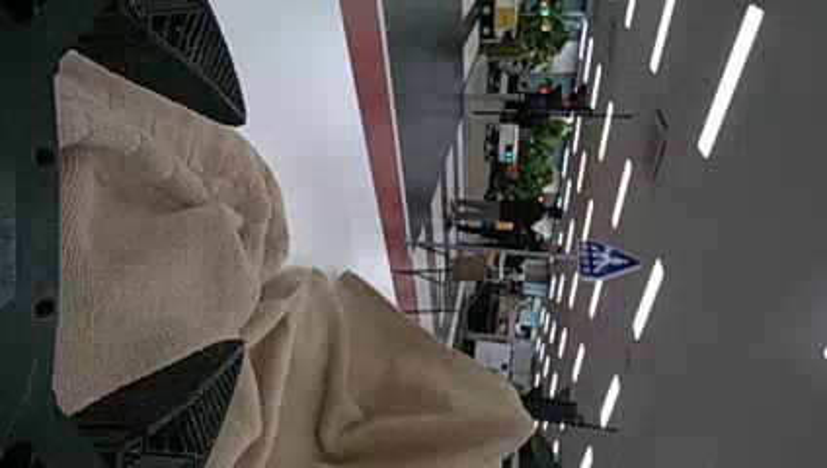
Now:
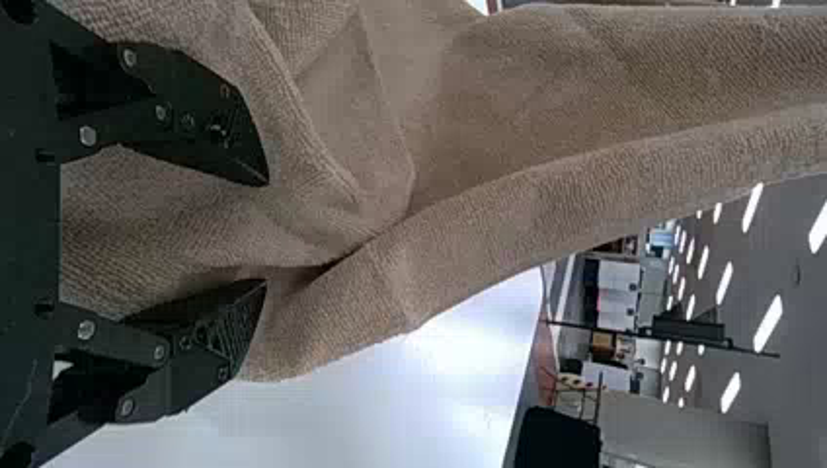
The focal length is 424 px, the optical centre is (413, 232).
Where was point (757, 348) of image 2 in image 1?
[603, 423]
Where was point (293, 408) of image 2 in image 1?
out of view
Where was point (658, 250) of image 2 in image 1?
[526, 330]
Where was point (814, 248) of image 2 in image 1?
[637, 336]
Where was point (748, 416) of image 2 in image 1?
out of view
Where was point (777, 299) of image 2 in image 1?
[615, 378]
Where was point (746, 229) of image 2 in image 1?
[592, 316]
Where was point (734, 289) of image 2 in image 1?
[585, 368]
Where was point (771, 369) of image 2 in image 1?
[613, 442]
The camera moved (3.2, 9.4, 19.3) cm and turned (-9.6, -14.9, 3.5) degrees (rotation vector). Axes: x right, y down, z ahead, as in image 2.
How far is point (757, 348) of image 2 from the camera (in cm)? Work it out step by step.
Same point in image 1: (603, 423)
Lens distortion: small
With the camera's turn undone = (603, 423) rotated by (9.6, 14.9, -3.5) degrees = (750, 351)
Disparity in x = 750 - 757 = -7 px, too small to triangulate
Depth: about 529.9 cm
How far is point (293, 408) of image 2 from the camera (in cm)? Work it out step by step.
Same point in image 1: out of view, so can't triangulate
Depth: about 23.5 cm
